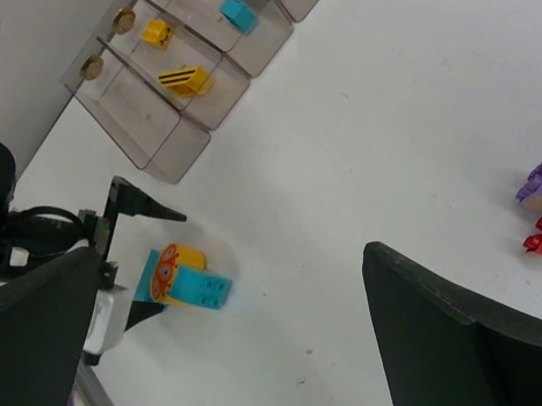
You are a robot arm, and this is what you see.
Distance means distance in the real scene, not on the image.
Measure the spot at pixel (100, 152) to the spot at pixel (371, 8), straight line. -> About 39.7 centimetres
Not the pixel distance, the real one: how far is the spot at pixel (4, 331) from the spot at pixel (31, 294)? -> About 1.3 centimetres
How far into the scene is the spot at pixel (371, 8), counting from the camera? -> About 48.0 centimetres
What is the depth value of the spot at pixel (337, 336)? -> About 41.2 centimetres
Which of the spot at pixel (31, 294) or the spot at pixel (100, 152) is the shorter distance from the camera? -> The spot at pixel (31, 294)
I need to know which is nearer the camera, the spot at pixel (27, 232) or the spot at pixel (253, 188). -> The spot at pixel (27, 232)
